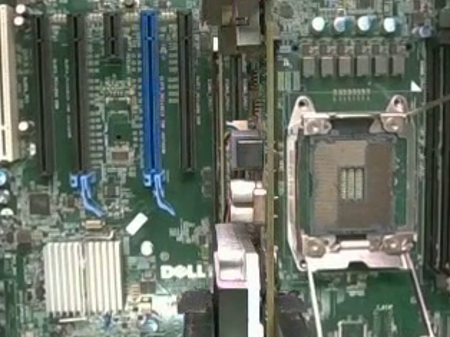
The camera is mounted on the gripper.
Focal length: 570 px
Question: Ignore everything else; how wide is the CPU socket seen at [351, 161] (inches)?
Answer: 3.0 inches

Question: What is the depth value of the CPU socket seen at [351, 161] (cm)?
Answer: 32.9 centimetres

